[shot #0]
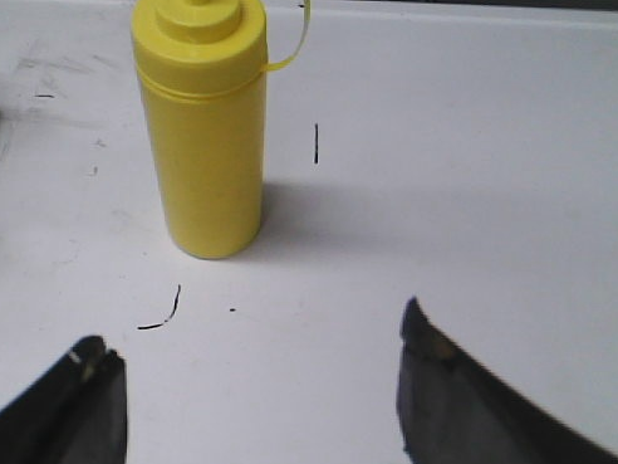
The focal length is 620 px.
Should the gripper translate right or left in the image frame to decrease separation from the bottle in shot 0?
left

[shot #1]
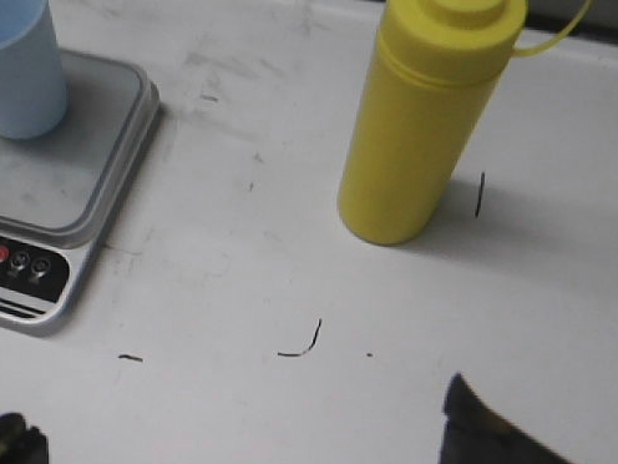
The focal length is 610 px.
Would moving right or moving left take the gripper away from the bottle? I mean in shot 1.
left

